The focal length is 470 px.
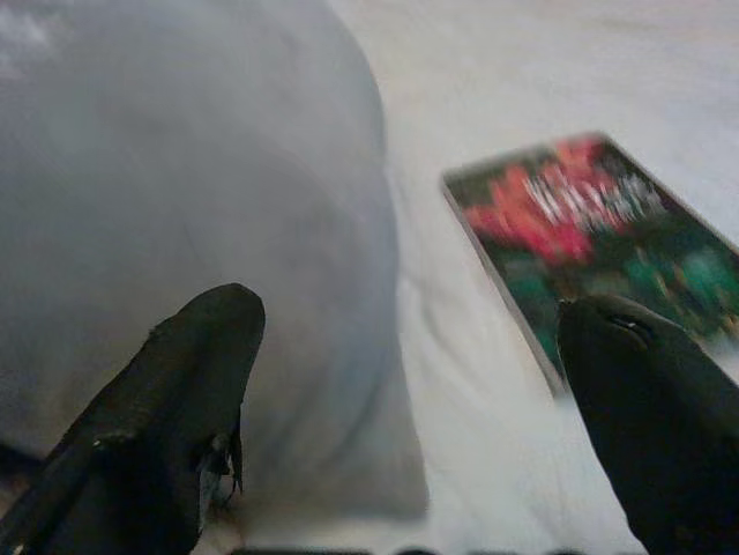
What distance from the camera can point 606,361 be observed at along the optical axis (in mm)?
82

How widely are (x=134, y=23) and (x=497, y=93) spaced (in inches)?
17.45

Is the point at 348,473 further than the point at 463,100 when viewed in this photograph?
No

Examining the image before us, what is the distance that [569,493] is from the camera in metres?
0.239

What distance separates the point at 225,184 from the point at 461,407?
17.8 cm

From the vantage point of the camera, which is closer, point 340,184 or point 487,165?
point 340,184

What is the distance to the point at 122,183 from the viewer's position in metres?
0.141

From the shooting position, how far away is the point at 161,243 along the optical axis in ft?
0.460

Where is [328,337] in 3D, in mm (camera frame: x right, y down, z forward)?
(-15, 20, 165)

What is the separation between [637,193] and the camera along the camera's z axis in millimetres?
363

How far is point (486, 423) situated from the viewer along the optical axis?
258 millimetres

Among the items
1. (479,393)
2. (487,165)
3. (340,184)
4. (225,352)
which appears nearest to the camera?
(225,352)

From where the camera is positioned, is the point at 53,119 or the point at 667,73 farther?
the point at 667,73

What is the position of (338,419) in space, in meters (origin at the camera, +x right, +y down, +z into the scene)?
(-0.013, 0.053, 0.178)

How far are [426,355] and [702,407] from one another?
22.8cm

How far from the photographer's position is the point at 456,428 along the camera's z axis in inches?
10.15

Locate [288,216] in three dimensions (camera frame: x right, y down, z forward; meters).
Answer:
(-0.030, -0.022, 0.166)

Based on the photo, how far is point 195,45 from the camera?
0.186 m

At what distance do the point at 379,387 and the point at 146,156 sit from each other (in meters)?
0.122

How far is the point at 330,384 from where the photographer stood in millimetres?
168

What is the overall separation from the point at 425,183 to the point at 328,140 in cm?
21.7

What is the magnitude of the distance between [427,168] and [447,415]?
243 millimetres

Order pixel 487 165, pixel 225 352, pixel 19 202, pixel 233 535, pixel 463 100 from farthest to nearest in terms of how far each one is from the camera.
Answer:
pixel 463 100 → pixel 487 165 → pixel 233 535 → pixel 19 202 → pixel 225 352
